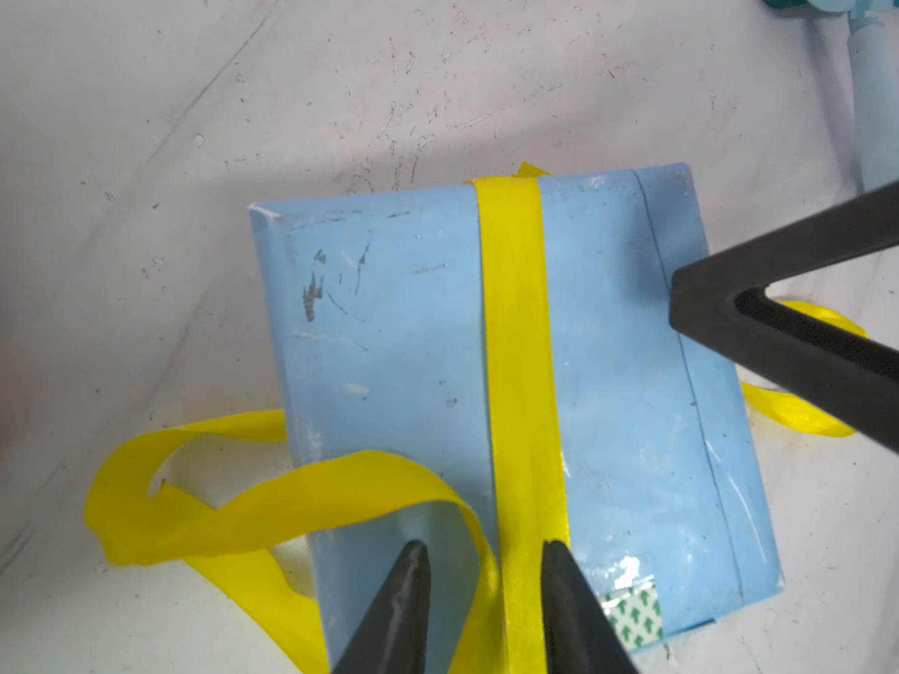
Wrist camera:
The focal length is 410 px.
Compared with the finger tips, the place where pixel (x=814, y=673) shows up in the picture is lower.
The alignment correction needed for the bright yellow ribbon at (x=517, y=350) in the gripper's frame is 0.3 inches to the right and 1.2 inches up.
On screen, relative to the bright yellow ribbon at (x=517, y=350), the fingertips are lower.
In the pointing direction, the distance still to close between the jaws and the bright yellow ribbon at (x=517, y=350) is 1.5 inches.
